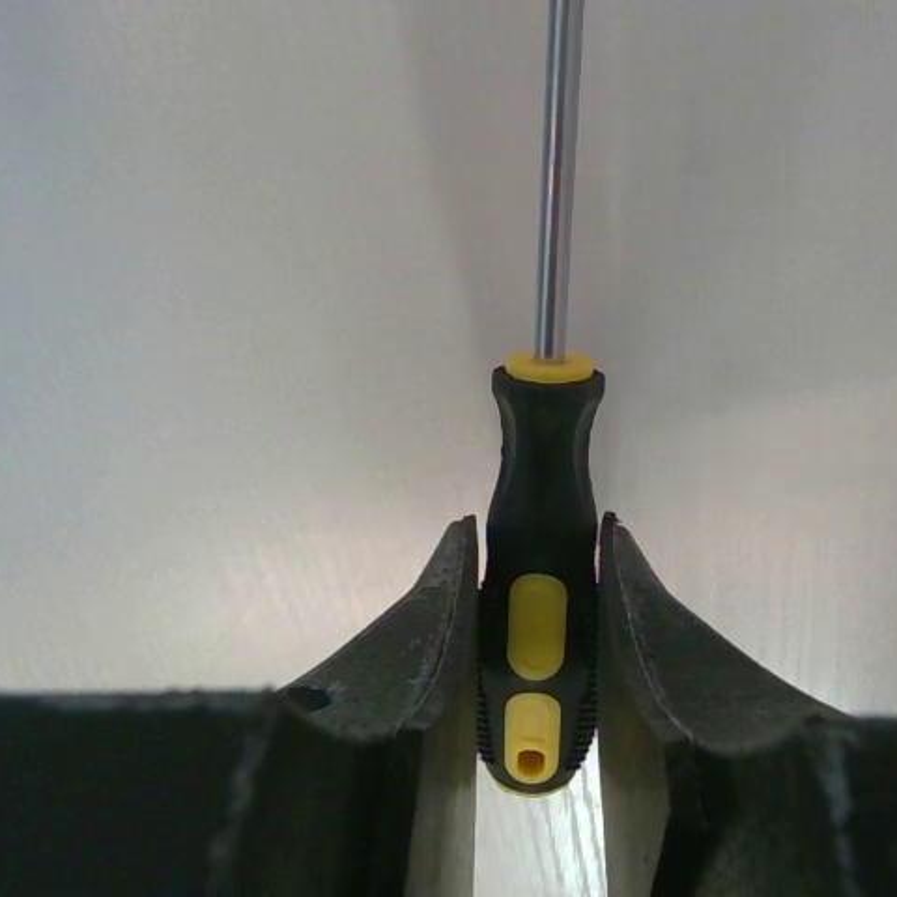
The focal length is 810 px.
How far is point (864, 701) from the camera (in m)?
0.190
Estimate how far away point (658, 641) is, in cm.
8.9
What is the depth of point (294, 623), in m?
0.195
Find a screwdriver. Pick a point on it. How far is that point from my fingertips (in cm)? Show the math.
Where the fingertips would meet: pixel (543, 540), depth ≈ 14.9 cm
Screwdriver: pixel (548, 384), depth ≈ 12.4 cm
Ahead = object depth − fingertip depth = 12.4 − 14.9 = -2.5 cm
Right of the fingertips ≈ 0.1 cm
Down from the fingertips ≈ -2.7 cm
Distance = √(ahead² + right² + down²) = √((-2.5)² + 0.1² + (-2.7)²) = 3.7 cm
